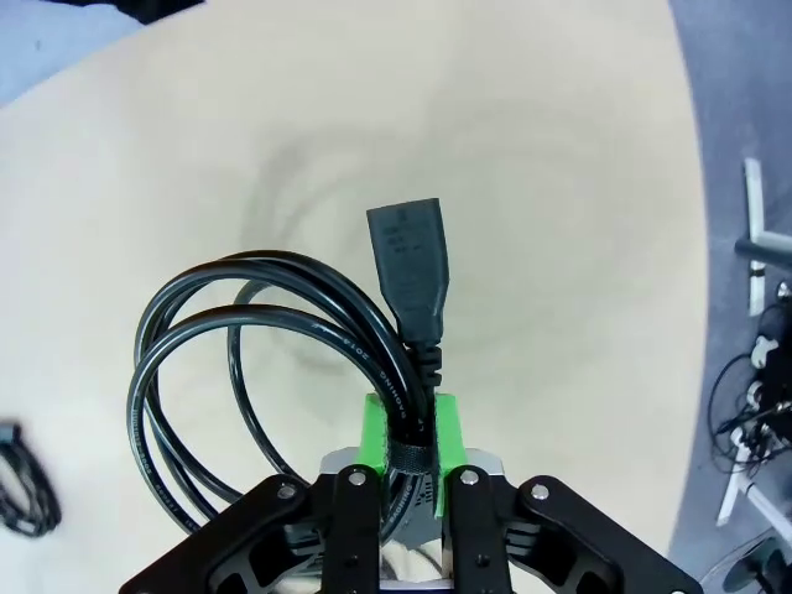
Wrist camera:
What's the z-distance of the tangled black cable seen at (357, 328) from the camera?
0.138 metres.

